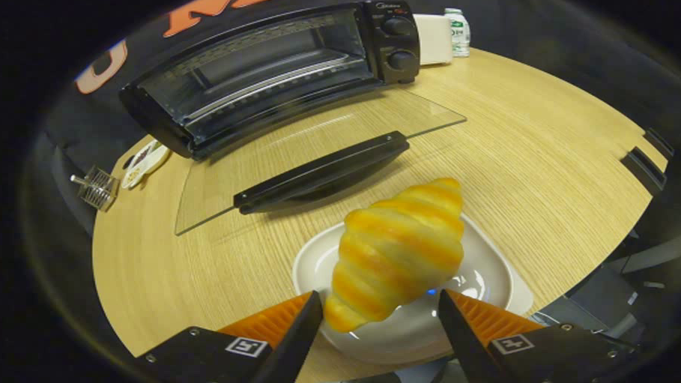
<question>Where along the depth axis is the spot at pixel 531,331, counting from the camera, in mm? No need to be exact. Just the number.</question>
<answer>59</answer>
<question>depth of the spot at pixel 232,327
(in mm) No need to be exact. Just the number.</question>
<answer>92</answer>
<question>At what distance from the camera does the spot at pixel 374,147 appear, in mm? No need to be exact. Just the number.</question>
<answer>201</answer>
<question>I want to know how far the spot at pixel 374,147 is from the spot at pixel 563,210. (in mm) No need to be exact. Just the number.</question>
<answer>187</answer>
